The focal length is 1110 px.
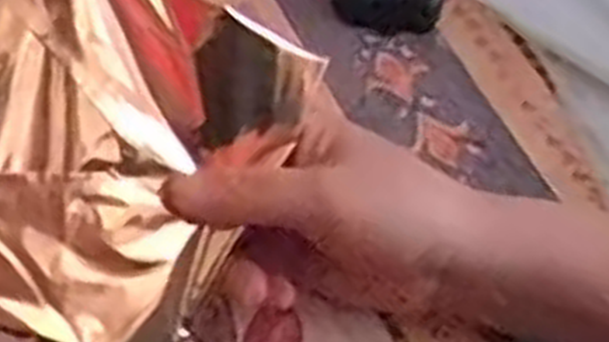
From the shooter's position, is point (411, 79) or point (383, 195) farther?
point (411, 79)

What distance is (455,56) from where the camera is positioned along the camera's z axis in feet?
1.667

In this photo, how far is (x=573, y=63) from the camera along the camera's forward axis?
1.639 feet

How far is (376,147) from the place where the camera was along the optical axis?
0.414 meters

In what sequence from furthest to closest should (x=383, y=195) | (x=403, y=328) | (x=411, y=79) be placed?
(x=411, y=79), (x=403, y=328), (x=383, y=195)

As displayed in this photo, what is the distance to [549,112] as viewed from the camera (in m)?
0.497

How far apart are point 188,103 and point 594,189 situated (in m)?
0.188

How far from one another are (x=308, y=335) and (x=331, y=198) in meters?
0.077

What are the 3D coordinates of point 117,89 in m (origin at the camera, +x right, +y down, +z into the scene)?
(-0.066, -0.029, 0.383)

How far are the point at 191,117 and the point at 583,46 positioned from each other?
20.1 centimetres

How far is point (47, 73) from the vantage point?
377 mm

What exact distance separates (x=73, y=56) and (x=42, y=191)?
0.048 meters

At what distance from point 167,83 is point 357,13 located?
0.148m

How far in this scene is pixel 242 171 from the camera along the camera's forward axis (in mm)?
395

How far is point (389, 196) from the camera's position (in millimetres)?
399

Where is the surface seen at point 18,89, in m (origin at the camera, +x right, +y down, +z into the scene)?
(-0.099, -0.028, 0.375)

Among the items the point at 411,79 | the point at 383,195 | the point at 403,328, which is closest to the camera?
the point at 383,195

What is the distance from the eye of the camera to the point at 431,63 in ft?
1.659

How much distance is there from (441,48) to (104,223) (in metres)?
0.195

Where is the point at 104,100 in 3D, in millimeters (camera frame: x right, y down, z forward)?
(-70, -25, 384)

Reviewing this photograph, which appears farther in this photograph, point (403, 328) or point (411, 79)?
point (411, 79)

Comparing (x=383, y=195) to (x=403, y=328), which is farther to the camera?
(x=403, y=328)

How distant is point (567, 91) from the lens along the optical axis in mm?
500
